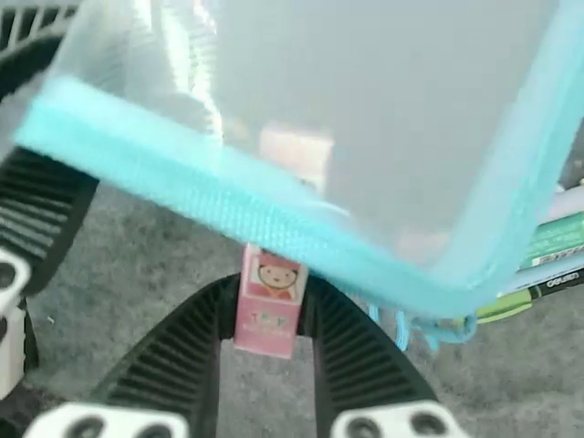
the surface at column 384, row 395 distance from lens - 8.5 centimeters
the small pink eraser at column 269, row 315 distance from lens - 12.0 centimeters
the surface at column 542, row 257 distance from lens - 20.3 centimeters
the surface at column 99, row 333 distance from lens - 23.7 centimeters
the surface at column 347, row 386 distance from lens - 8.8 centimeters
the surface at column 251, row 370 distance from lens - 24.5 centimeters
